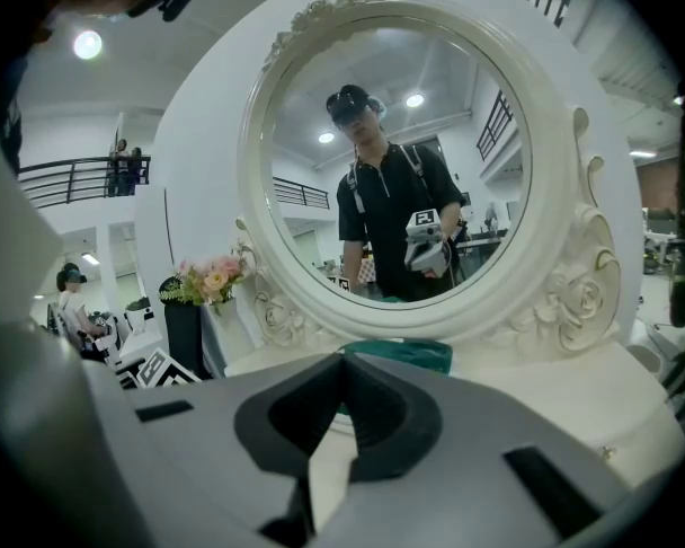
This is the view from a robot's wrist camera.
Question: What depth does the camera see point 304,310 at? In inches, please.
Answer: Roughly 11.6 in

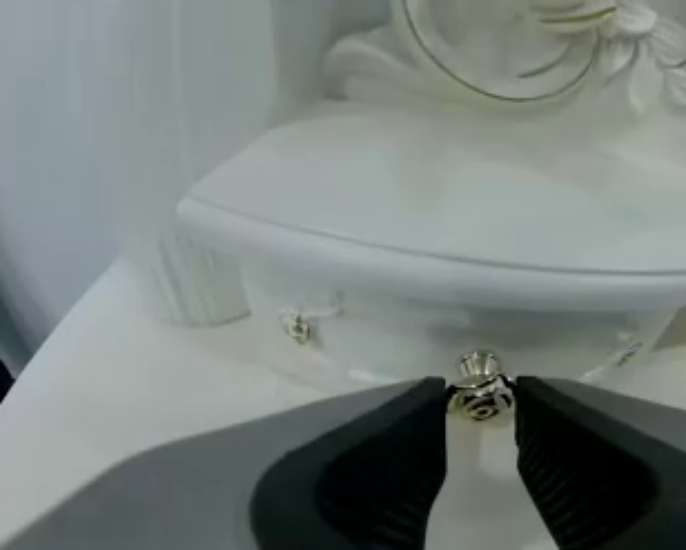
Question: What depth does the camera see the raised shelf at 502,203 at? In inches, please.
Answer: Roughly 3.8 in

